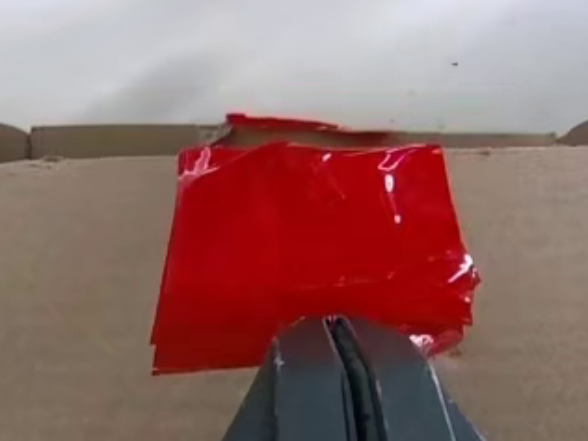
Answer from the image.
Based on this photo, what's the distance between point column 350, row 280 and point column 147, row 201?
A: 2.4 inches
B: 4.0 inches
C: 6.7 inches
D: 1.5 inches
D
Give me the depth of point column 287, row 415.
A: 2.6 inches
B: 5.7 inches
A
Pick the nearer of point column 283, row 332 and point column 462, row 110.
A: point column 462, row 110
B: point column 283, row 332
B
